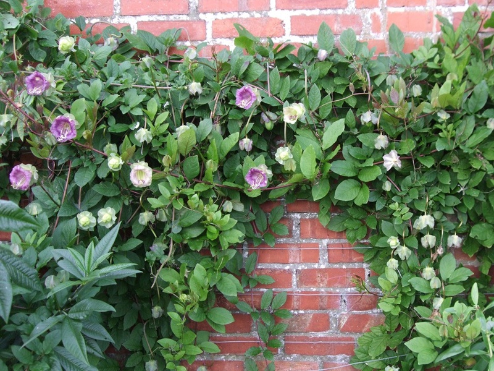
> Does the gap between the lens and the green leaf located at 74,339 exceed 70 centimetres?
yes
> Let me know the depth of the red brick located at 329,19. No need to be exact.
187 centimetres
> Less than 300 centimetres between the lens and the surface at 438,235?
yes
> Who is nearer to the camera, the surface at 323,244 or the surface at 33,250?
the surface at 33,250
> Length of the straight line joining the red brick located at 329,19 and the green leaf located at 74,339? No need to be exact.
119 centimetres
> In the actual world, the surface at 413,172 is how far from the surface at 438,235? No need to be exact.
21 centimetres
